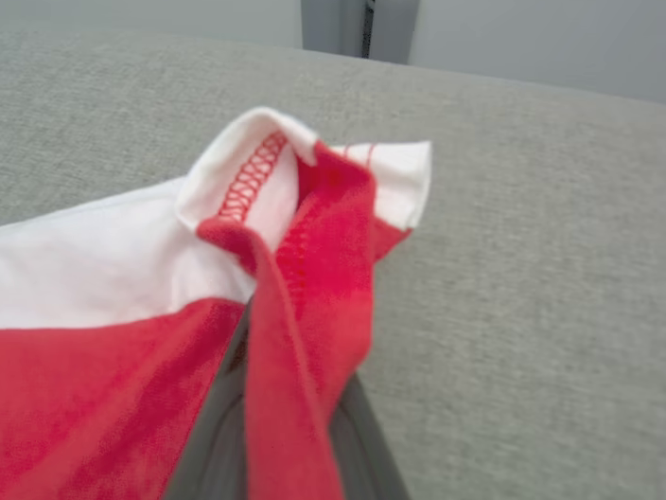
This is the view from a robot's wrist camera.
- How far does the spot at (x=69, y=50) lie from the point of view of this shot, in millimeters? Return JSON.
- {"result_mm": 201}
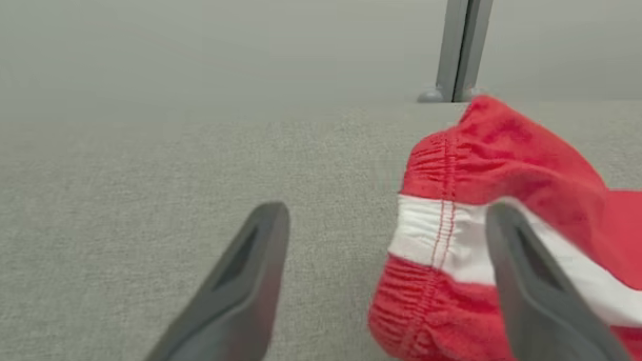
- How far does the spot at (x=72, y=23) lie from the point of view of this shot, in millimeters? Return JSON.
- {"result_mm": 669}
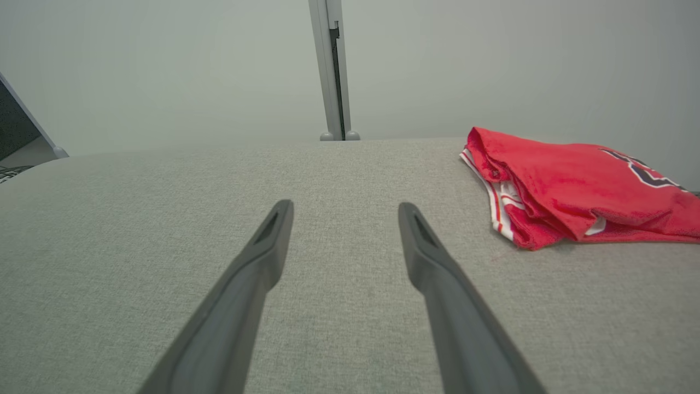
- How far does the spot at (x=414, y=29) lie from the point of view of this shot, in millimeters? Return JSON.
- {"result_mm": 567}
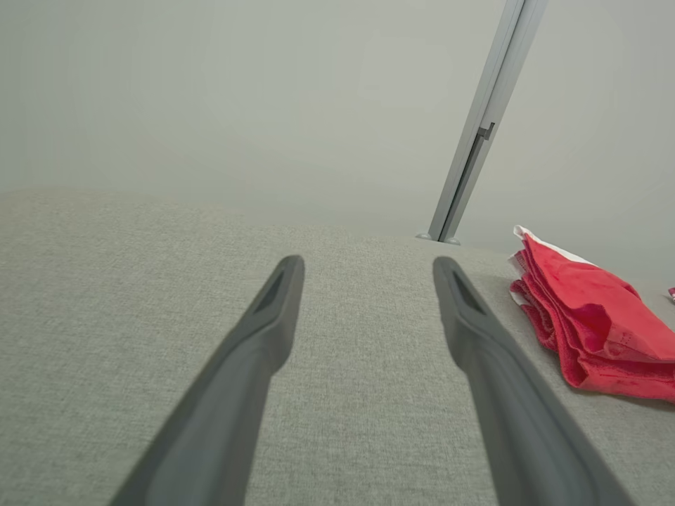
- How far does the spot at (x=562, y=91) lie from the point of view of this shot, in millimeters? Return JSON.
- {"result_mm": 604}
